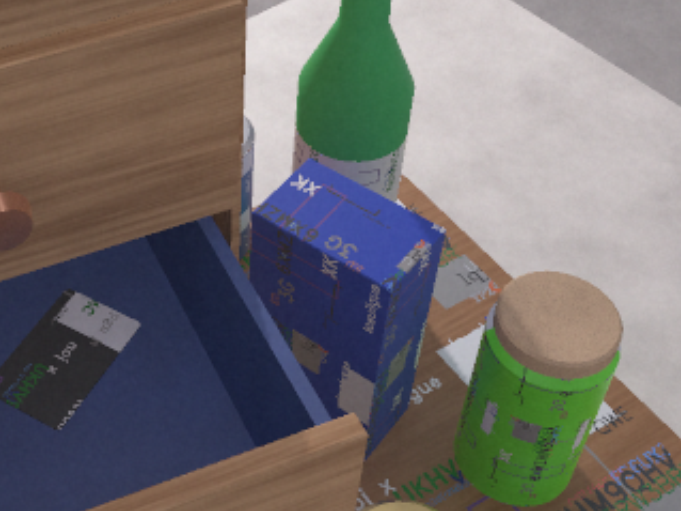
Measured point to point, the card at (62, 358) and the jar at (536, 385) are 27.0 centimeters apart.
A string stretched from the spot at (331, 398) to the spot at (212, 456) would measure 15.3 centimeters.
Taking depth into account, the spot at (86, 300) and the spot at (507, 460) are 27.7 centimeters apart.
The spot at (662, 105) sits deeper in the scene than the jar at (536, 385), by 37.5 centimeters.
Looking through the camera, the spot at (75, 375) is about 66.0 centimeters away.
